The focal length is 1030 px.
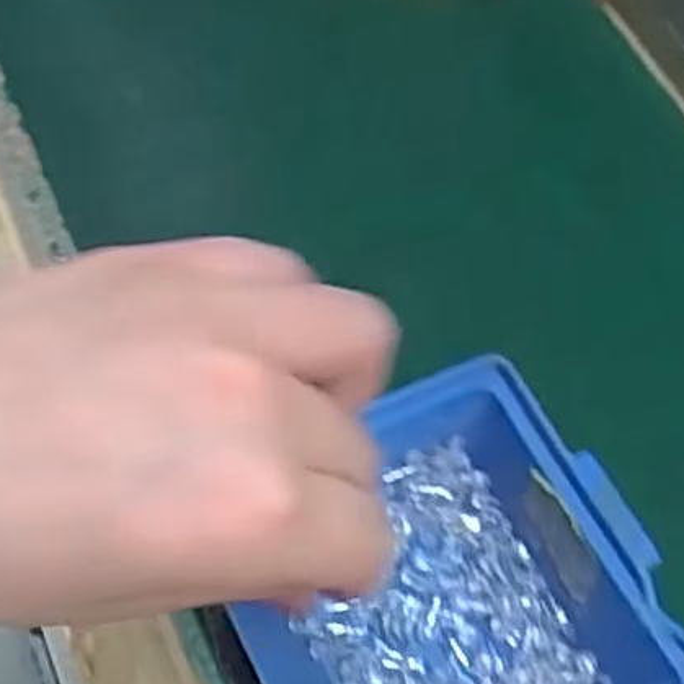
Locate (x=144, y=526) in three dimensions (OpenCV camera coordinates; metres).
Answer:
(-0.034, 0.032, 0.175)

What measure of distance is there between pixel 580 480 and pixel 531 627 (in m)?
0.049

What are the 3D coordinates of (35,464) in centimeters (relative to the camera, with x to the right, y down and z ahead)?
(-5.2, 2.1, 17.1)

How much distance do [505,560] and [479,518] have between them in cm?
1.3

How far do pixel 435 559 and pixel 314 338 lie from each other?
0.376 ft

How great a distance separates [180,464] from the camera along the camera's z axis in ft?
0.573

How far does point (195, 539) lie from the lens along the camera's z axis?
0.178 meters

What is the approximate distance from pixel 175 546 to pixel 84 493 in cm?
1.9

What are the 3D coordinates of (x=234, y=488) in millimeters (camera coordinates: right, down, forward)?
(-19, 25, 175)

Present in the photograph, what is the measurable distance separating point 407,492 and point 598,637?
0.207 feet

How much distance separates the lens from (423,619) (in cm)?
28.7

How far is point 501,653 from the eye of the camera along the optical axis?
28.5 centimetres

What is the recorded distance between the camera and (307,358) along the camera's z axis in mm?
204

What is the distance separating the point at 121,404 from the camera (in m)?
0.177

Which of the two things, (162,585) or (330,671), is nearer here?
(162,585)

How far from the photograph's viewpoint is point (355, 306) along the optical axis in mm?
214

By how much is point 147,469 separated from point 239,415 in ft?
0.060

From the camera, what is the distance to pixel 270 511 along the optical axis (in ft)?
0.583

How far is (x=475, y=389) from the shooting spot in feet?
0.915
